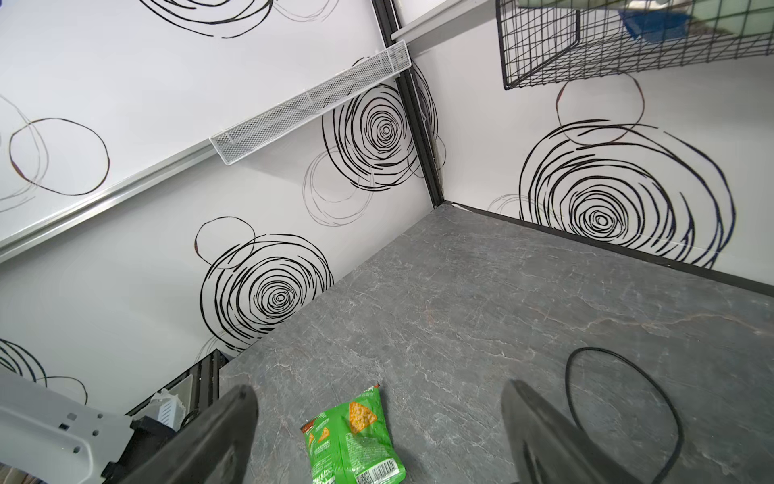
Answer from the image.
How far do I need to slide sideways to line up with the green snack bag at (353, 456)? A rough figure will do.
Left: 3 cm
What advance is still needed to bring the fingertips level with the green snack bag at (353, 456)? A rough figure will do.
12 cm
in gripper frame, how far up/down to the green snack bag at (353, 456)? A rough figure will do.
Down: 27 cm
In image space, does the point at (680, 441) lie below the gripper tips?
Yes
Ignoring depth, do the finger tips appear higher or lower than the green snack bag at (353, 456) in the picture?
Higher
